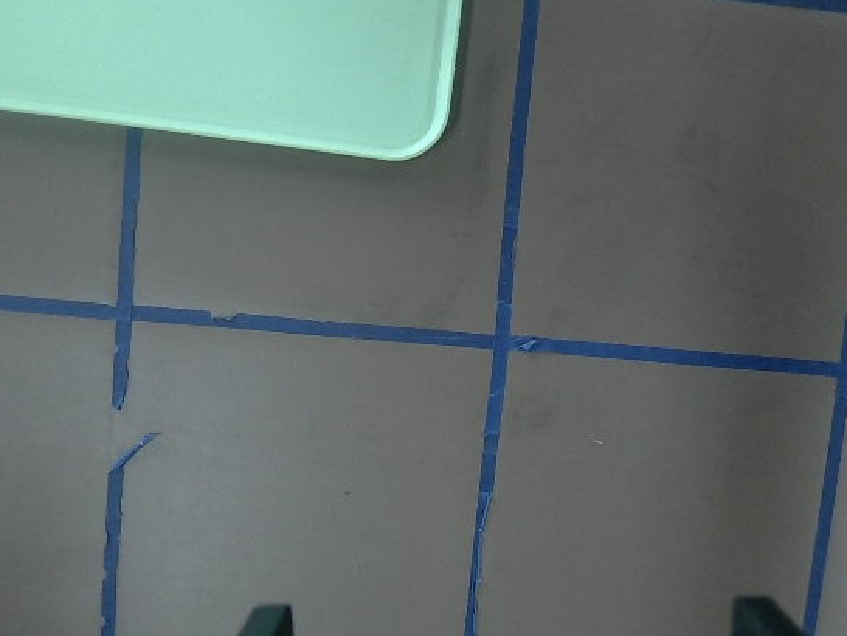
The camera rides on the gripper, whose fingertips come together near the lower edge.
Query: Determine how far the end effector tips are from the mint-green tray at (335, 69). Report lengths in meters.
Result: 0.385
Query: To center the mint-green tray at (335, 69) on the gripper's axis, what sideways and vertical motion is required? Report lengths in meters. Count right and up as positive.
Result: -0.089, 0.208
